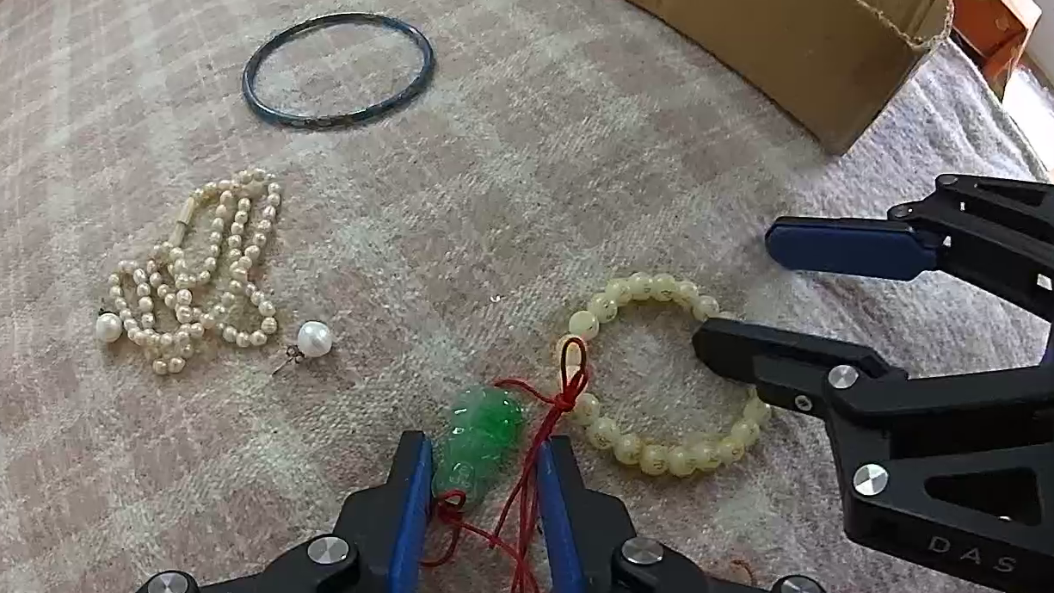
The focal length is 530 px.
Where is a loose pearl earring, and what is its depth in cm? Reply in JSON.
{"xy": [311, 342], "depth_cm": 12.5}
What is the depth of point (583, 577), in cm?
7.2
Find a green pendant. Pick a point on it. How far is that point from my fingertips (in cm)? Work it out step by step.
Where the fingertips would meet: pixel (479, 454), depth ≈ 13.1 cm
Green pendant: pixel (479, 432), depth ≈ 12.0 cm
Forward = object depth − fingertip depth = 12.0 − 13.1 = -1.1 cm
Right of the fingertips ≈ 0.0 cm
Down from the fingertips ≈ -0.8 cm
Straight-line distance = √(forward² + right² + down²) = √((-1.1)² + 0.0² + (-0.8)²) = 1.4 cm
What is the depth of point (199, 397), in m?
0.121
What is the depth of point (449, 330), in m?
0.133
